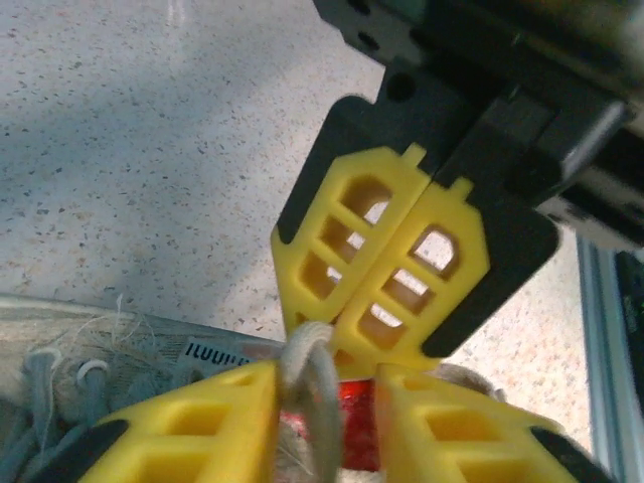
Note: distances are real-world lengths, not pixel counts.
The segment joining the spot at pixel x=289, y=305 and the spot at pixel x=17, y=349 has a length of 0.08 m.
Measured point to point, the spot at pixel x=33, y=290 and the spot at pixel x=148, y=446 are 0.15 m apart.
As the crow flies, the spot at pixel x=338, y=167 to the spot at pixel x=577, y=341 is 0.32 m.
